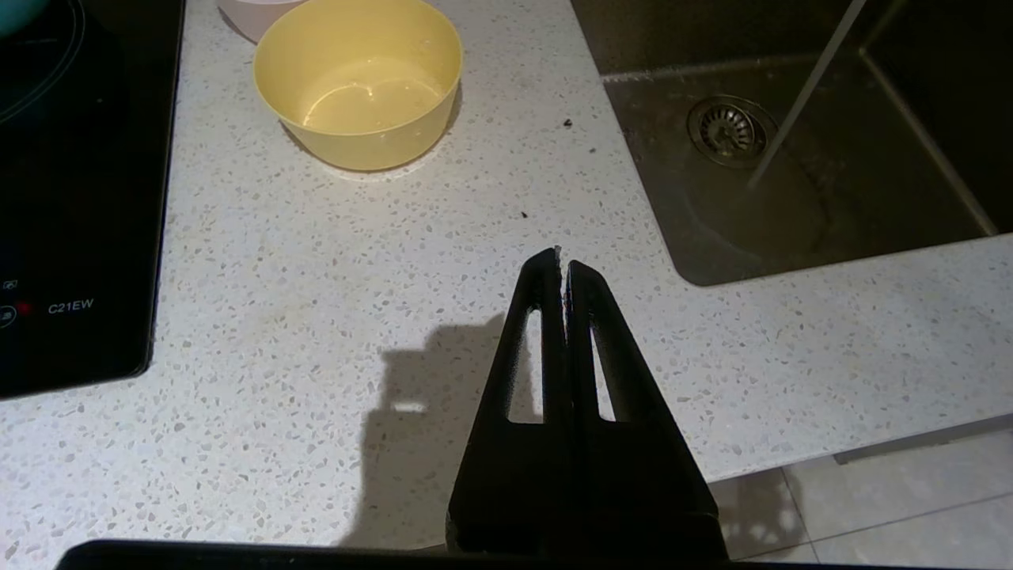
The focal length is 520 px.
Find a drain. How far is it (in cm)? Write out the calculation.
Location: (730, 123)
Opposite edges: (692, 109), (764, 148)
Size in the image = √((764 − 692)² + (148 − 109)²) = 82 px
Real size ≈ 10.0 cm
Distance from the camera = focal length × real size / size in the image = 520 × 10.0 / 82 = 63.4 cm
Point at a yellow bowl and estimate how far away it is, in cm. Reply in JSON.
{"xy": [357, 62], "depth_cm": 33.9}
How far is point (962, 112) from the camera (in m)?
0.607
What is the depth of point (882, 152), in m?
0.642
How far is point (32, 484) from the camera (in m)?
0.235
